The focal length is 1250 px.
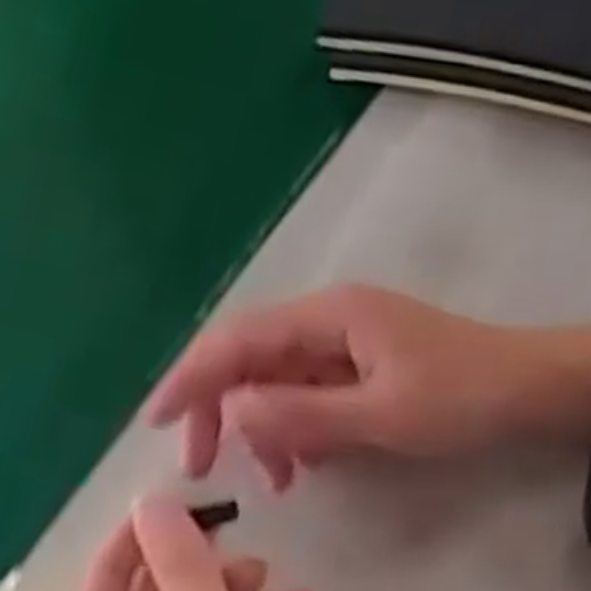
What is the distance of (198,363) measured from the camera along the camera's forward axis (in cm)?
46.5

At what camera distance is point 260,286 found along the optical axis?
584mm

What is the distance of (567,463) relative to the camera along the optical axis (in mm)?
490

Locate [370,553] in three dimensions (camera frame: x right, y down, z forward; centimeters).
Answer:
(3.0, 10.3, 49.3)

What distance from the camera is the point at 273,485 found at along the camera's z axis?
0.494 metres

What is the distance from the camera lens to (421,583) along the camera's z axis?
1.585ft

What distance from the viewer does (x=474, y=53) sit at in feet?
1.914

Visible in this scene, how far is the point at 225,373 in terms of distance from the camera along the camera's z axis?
0.467 metres

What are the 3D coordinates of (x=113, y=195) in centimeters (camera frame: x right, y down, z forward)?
(-10.8, -5.9, 77.8)

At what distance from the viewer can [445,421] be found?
46.2 cm

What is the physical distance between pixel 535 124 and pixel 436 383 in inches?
6.68

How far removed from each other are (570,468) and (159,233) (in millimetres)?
381

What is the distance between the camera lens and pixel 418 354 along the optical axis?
17.99 inches

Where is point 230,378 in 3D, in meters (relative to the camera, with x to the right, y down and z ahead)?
(-0.024, 0.031, 0.469)
